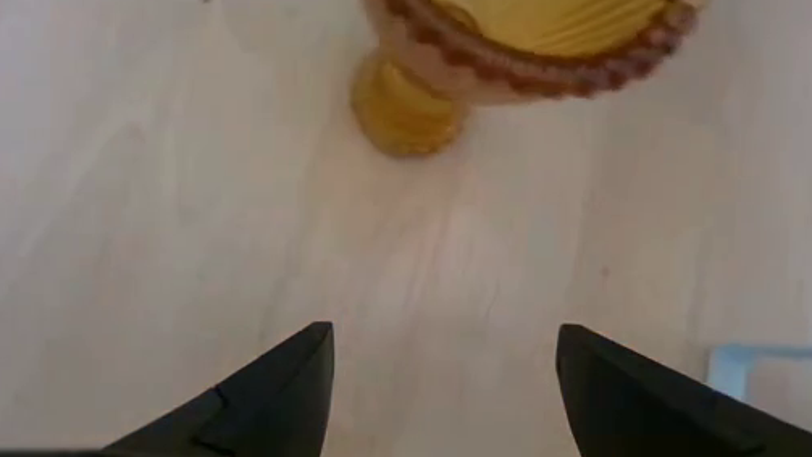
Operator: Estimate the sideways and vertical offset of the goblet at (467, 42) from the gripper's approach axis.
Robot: 0.2 centimetres right, then 5.9 centimetres up
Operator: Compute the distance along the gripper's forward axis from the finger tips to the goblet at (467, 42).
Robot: 1.2 centimetres
